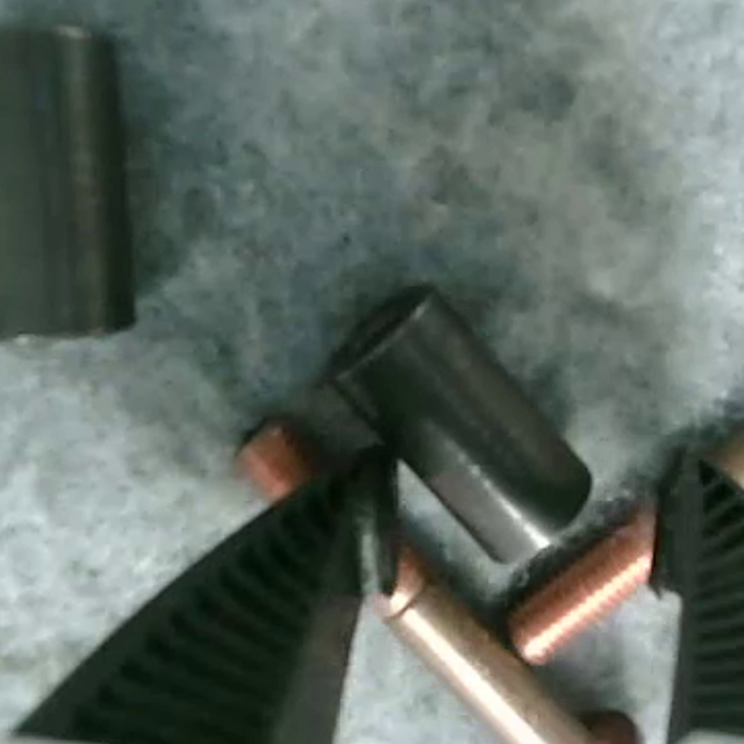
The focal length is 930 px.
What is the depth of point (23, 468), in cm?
11.6
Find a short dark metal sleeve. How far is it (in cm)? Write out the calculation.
Pixel: (38, 126)
Edges: (28, 27), (56, 335)
Span in pixels = √((56 − 28)² + (335 − 27)²) = 309 px
Real span ≈ 3.4 cm
Distance = focal length × real span ÷ span in pixels = 930 × 3.4 ÷ 309 = 10.2 cm
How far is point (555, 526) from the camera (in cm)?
12.5
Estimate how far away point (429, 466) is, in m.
0.121
